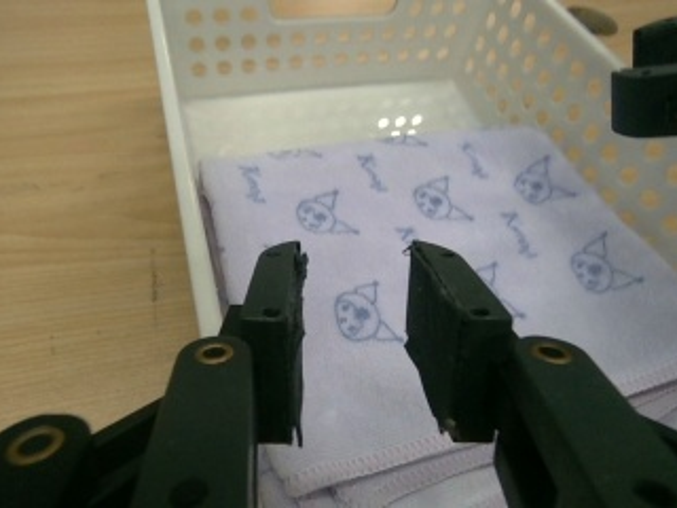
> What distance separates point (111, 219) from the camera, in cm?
22.5cm
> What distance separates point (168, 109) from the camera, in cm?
15.8cm
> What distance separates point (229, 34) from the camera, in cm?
25.7cm
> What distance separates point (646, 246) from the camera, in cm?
21.9cm
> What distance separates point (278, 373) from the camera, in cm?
7.7cm
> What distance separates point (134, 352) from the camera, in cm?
18.9cm
